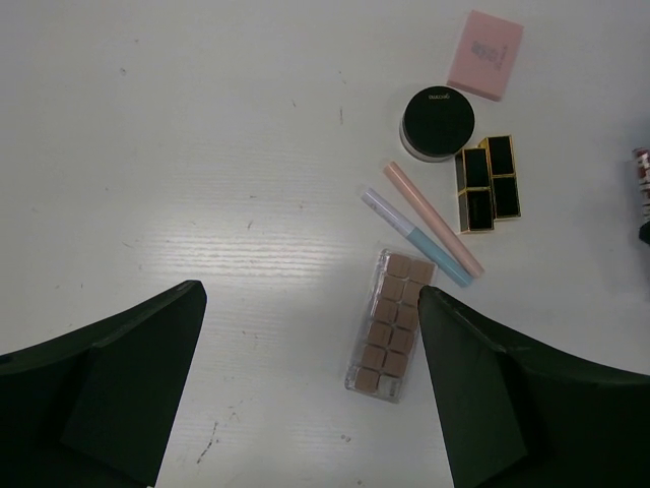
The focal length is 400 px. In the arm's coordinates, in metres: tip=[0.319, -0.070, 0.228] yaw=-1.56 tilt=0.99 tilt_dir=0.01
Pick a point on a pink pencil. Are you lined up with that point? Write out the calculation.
Pink pencil: pixel (393, 172)
Going straight down, the gripper lands at: (317, 292)
Offset right in the image ≈ 0.068 m
Offset up in the image ≈ 0.110 m
Image right, in the arm's axes = (cos(yaw), sin(yaw)) = (cos(-1.56), sin(-1.56)) = (0.011, -1.000)
Image up, in the arm's axes = (-sin(yaw), cos(yaw)) = (1.000, 0.011)
Move = offset right × image right + offset up × image up = 0.068 × (0.011, -1.000) + 0.110 × (1.000, 0.011) = (0.111, -0.067) m
New position = tip + move = (0.319, -0.070) + (0.111, -0.067) = (0.430, -0.137) m
Distance to move = √(0.111² + (-0.067)²) = 0.130 m
Lined up (within 0.02 m)? 0.130 ≥ 0.02, so no
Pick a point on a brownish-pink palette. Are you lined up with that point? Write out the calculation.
Brownish-pink palette: pixel (378, 370)
Going straight down, the gripper lands at: (317, 292)
Offset right in the image ≈ 0.054 m
Offset up in the image ≈ -0.068 m
Image right, in the arm's axes = (cos(yaw), sin(yaw)) = (cos(-1.56), sin(-1.56)) = (0.011, -1.000)
Image up, in the arm's axes = (-sin(yaw), cos(yaw)) = (1.000, 0.011)
Move = offset right × image right + offset up × image up = 0.054 × (0.011, -1.000) + (-0.068) × (1.000, 0.011) = (-0.067, -0.055) m
New position = tip + move = (0.319, -0.070) + (-0.067, -0.055) = (0.252, -0.125) m
Distance to move = √((-0.067)² + (-0.055)²) = 0.087 m
Lined up (within 0.02 m)? 0.087 ≥ 0.02, so no
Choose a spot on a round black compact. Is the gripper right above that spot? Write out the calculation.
Round black compact: pixel (437, 127)
Going straight down, the gripper lands at: (317, 292)
Offset right in the image ≈ 0.104 m
Offset up in the image ≈ 0.144 m
Image right, in the arm's axes = (cos(yaw), sin(yaw)) = (cos(-1.56), sin(-1.56)) = (0.011, -1.000)
Image up, in the arm's axes = (-sin(yaw), cos(yaw)) = (1.000, 0.011)
Move = offset right × image right + offset up × image up = 0.104 × (0.011, -1.000) + 0.144 × (1.000, 0.011) = (0.145, -0.102) m
New position = tip + move = (0.319, -0.070) + (0.145, -0.102) = (0.464, -0.172) m
Distance to move = √(0.145² + (-0.102)²) = 0.177 m
Lined up (within 0.02 m)? 0.177 ≥ 0.02, so no
